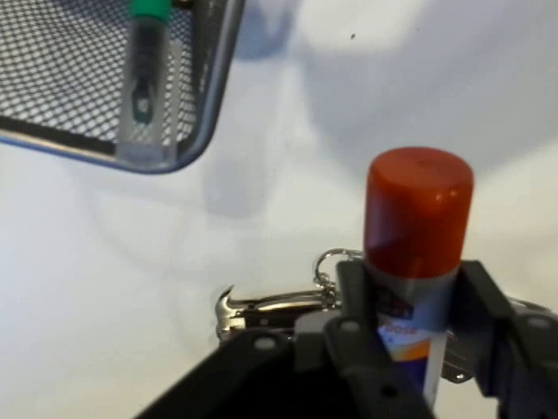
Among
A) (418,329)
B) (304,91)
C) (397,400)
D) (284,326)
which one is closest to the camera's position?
(397,400)

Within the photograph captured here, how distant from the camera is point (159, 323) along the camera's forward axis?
34.7 cm

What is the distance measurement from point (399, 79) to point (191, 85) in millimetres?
129

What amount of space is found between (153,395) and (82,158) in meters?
0.27

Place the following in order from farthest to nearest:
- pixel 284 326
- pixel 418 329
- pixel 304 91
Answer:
pixel 284 326
pixel 304 91
pixel 418 329

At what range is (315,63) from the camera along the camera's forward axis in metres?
0.26

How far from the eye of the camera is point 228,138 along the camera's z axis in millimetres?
279

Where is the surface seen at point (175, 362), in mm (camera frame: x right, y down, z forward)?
(-65, 96, 366)

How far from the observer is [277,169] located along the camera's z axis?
0.29 metres

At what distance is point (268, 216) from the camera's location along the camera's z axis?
0.30m

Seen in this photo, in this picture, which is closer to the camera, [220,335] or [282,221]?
[282,221]

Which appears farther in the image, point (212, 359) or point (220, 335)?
point (220, 335)

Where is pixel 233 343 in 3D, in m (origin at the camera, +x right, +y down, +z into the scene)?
(-0.009, 0.028, 0.120)

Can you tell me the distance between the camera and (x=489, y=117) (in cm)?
27.2

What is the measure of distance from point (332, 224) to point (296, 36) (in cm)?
9.9

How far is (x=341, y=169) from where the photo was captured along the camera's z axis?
288mm

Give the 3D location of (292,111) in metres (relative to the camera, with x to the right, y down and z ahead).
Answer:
(0.006, -0.045, 0.271)

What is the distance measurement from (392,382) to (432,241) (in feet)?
0.17

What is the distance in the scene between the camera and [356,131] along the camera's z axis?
0.907 feet

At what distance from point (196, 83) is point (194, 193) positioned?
14.2 cm

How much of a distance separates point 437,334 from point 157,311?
0.707ft

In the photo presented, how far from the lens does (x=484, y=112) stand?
0.27 m
